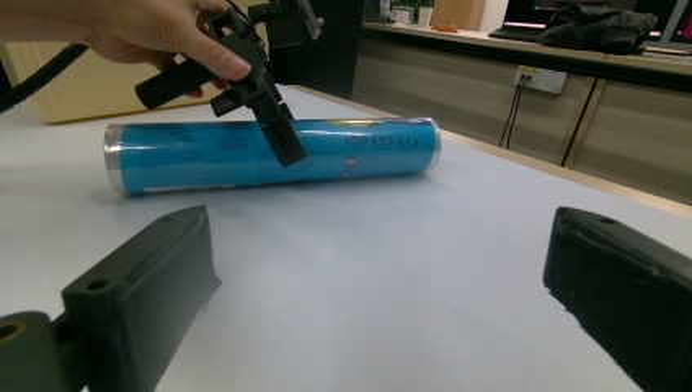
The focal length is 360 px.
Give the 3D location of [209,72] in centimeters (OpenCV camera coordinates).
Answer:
(-10.9, -9.9, 28.5)

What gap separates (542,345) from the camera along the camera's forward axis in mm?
198

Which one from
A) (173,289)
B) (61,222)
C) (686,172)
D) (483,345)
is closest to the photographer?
(173,289)

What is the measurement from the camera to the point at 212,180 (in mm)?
307

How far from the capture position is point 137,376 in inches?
2.49

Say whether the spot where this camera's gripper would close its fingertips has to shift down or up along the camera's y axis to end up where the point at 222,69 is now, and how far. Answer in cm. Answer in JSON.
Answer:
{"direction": "up", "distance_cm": 9.9}

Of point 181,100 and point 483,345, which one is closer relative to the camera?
point 483,345

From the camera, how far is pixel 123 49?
0.269 metres

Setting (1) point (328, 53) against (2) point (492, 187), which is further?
(1) point (328, 53)

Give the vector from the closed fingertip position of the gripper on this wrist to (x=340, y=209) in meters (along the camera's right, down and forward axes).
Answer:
(-0.013, 0.006, 0.200)

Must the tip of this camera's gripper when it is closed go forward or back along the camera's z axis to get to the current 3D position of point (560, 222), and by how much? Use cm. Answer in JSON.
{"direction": "back", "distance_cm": 2.8}

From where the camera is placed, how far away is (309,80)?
49.75 inches

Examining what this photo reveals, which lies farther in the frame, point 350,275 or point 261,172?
point 261,172

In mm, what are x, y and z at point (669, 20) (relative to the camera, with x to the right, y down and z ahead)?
(1271, -686, 1386)

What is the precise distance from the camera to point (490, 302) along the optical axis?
225mm

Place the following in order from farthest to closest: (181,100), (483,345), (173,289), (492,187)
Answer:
(181,100) → (492,187) → (483,345) → (173,289)

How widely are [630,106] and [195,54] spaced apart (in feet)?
4.832

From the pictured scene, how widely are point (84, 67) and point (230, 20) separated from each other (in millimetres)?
280

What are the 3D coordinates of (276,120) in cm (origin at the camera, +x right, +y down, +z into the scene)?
(-5.4, -5.9, 27.8)

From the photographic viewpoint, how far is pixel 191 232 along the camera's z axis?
0.261ft

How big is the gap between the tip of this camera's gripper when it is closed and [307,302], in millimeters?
124

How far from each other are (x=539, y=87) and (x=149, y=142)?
145.1 cm

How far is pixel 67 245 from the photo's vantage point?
249 millimetres

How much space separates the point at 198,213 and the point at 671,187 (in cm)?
161.5

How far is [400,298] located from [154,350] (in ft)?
0.577

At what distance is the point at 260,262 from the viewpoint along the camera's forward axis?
246 millimetres

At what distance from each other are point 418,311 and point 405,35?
173.0 centimetres
